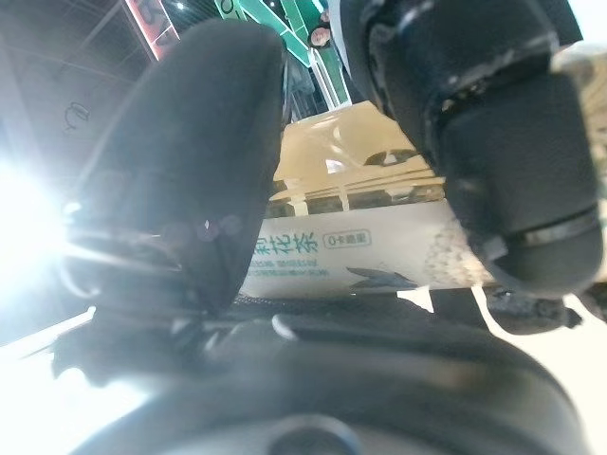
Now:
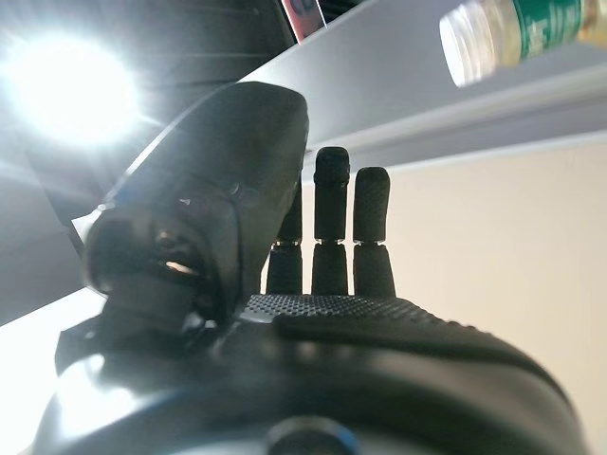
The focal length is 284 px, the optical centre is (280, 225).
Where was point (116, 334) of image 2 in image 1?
on the gripper
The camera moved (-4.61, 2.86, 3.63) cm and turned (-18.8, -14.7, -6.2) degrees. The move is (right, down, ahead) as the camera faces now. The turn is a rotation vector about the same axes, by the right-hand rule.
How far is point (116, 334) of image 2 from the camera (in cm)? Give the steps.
In image 1: it moves with the camera, so can't triangulate
Depth ≈ 5.0 cm
